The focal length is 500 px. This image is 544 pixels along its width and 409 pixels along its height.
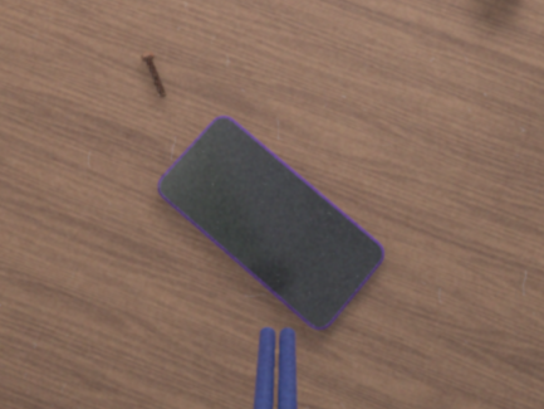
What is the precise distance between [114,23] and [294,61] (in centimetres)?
13.0

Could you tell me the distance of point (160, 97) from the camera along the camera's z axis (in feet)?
1.134

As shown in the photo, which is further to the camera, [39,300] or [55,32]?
[55,32]

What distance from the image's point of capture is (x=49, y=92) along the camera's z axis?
1.134 ft

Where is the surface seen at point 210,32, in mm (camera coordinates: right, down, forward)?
(-43, -122, 353)

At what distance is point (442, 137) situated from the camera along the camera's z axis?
34.2 centimetres

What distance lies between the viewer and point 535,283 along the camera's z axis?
1.077 ft

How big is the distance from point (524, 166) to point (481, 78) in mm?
68

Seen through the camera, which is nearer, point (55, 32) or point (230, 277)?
point (230, 277)

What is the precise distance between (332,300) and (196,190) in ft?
0.372

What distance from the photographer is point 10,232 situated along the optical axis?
13.06 inches

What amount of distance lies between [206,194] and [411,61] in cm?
17.2

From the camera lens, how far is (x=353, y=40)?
352 millimetres

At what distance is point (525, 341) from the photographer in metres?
0.323

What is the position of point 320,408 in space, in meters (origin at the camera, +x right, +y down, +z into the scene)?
(0.031, 0.130, 0.316)

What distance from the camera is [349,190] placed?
1.105ft

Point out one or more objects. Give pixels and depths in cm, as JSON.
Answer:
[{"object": "phone", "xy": [272, 222], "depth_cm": 32.5}, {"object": "bolt", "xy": [153, 73], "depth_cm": 34.2}]
